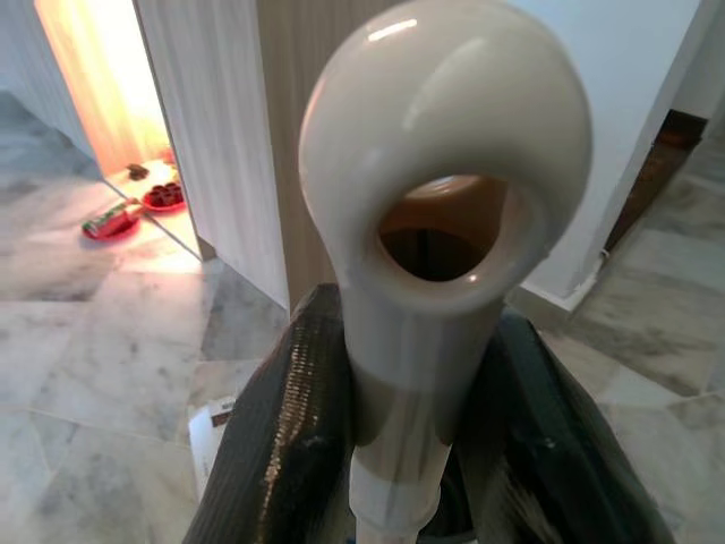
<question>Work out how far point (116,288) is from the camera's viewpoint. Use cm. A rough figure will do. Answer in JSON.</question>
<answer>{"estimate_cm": 118}</answer>
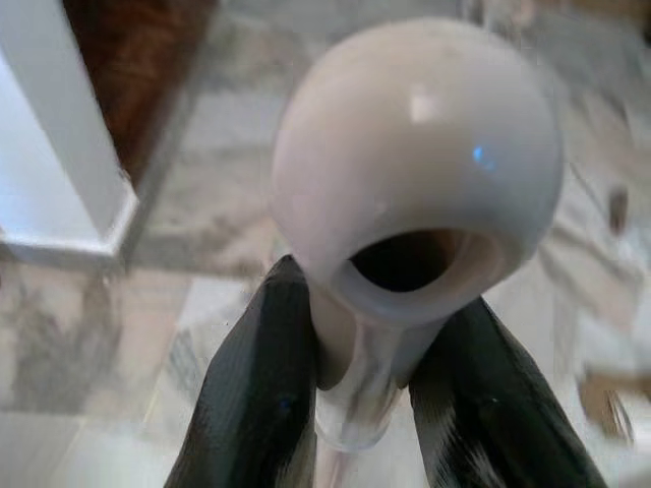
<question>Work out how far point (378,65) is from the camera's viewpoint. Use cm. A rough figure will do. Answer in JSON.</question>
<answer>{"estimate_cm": 6}</answer>
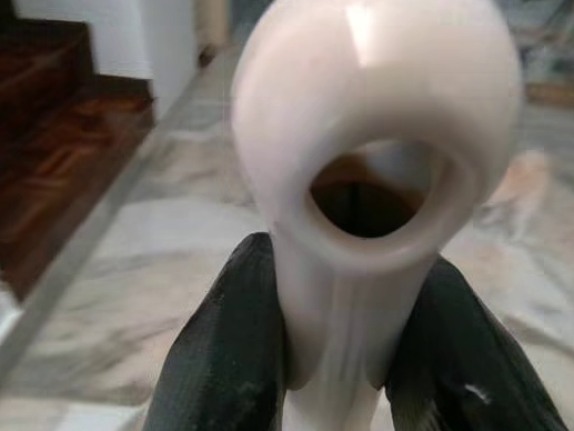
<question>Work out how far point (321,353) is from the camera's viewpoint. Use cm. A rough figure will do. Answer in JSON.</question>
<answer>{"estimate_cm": 7}</answer>
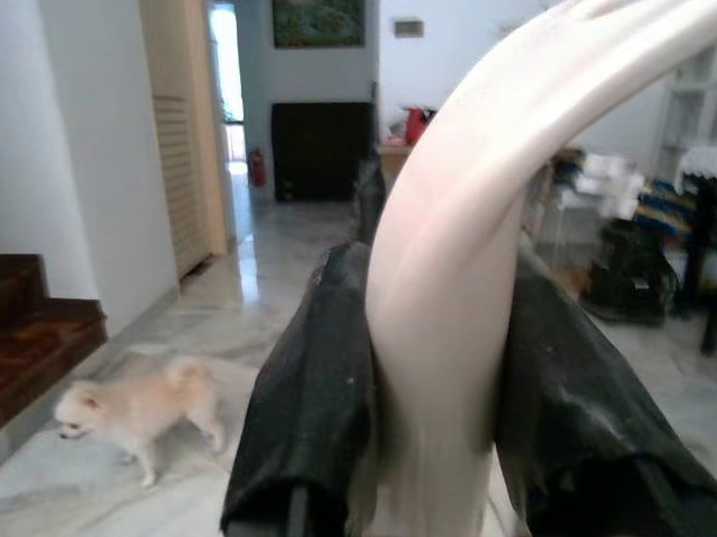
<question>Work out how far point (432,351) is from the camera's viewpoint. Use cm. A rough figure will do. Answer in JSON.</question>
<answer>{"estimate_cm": 6}</answer>
